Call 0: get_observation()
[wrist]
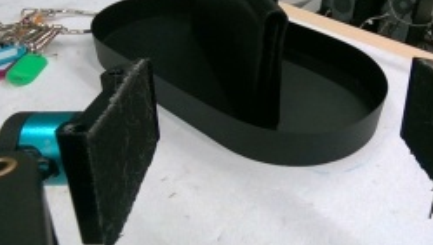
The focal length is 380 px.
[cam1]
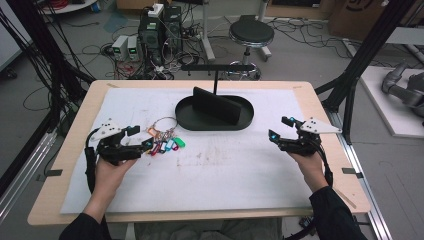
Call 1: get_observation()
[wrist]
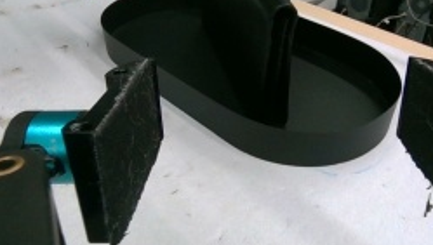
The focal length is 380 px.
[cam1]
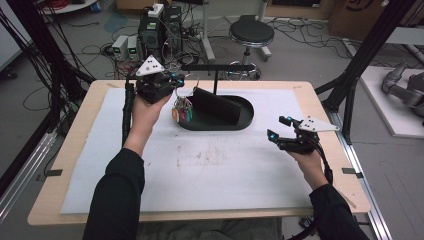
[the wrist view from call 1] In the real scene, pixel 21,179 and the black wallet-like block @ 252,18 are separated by 0.22 meters, point to point.
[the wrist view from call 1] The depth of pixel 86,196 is 0.08 meters.
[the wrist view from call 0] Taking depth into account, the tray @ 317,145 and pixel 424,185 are 0.08 meters apart.
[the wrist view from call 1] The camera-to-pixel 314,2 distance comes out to 1.76 meters.
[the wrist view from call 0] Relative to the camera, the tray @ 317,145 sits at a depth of 0.24 meters.
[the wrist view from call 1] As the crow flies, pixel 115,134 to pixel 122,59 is 0.26 meters.
